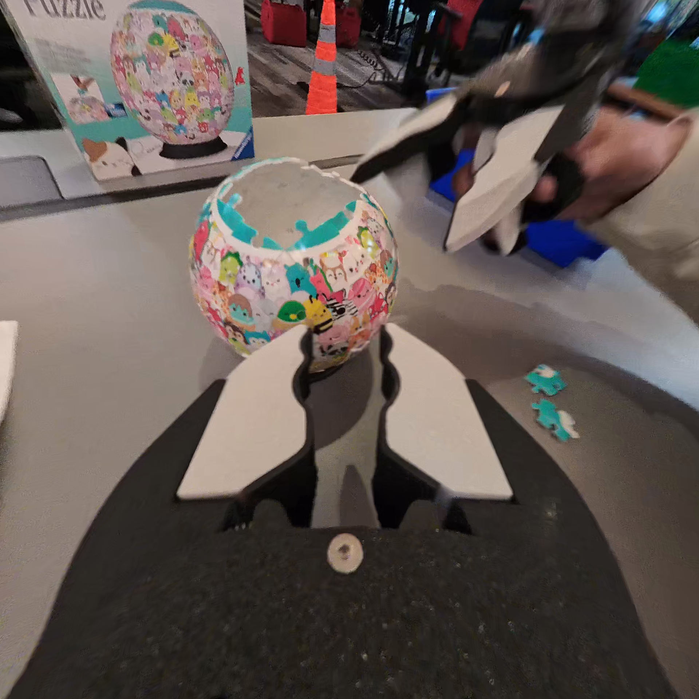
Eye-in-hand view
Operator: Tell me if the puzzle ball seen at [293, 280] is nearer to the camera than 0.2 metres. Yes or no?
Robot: yes
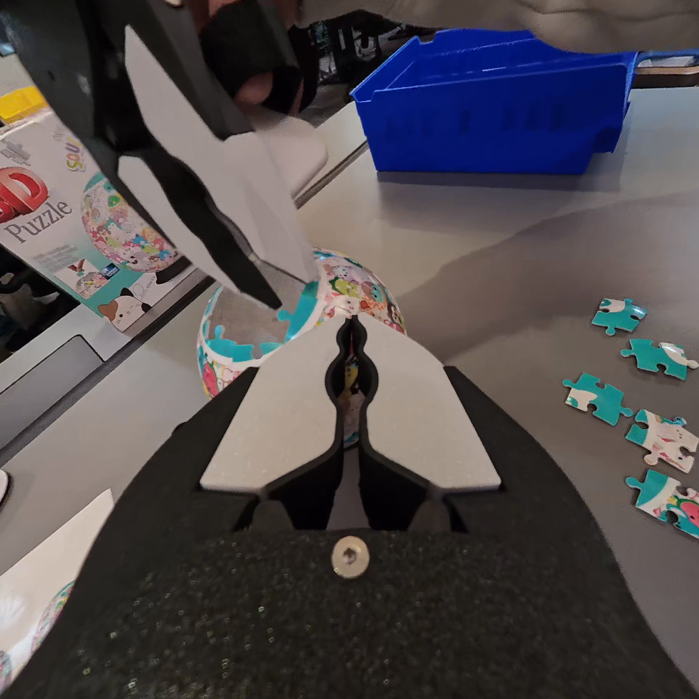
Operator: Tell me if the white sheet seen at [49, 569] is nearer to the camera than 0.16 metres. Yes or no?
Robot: no
